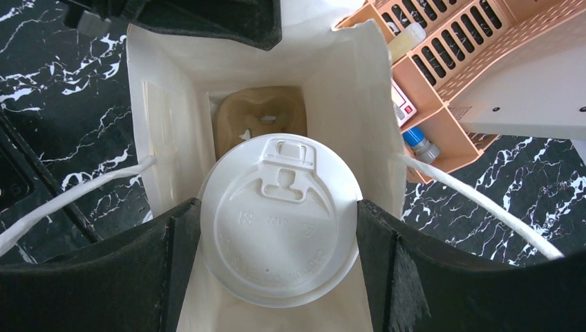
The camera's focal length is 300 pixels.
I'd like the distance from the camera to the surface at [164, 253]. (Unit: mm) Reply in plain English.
The depth is 102 mm.
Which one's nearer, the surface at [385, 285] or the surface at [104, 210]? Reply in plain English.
The surface at [385, 285], by the look of it.
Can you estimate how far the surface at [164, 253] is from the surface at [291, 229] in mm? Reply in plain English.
It comes to 61 mm.
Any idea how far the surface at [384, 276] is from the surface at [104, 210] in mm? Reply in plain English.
Estimated: 396 mm.
